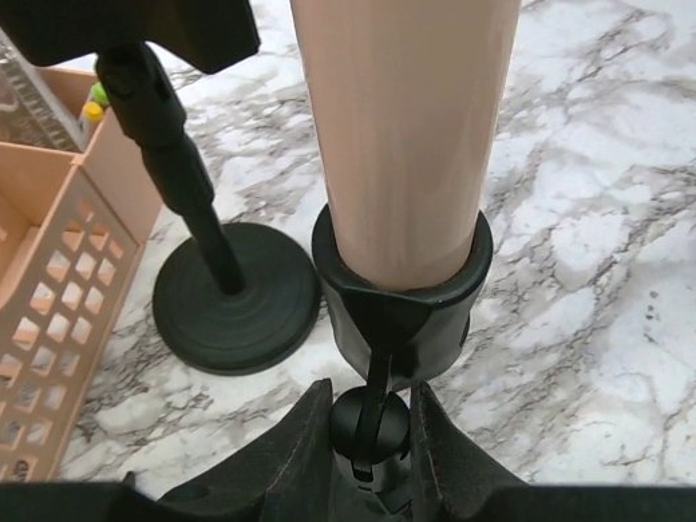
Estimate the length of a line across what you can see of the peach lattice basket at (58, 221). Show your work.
Real size ≈ 17.4 cm
Edges: (62, 153), (62, 454)
Size in the image = 454 − 153 = 301 px
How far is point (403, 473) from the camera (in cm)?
15.4
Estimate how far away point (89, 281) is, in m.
0.31
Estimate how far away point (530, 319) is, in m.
0.36
